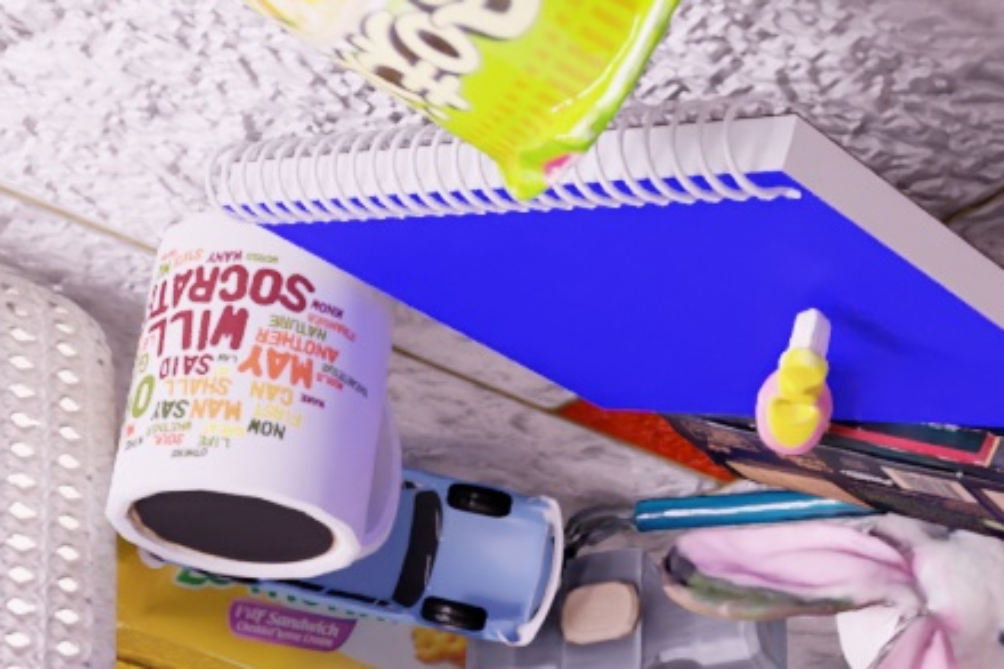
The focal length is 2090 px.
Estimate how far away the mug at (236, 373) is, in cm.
65.0
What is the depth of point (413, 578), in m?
0.746
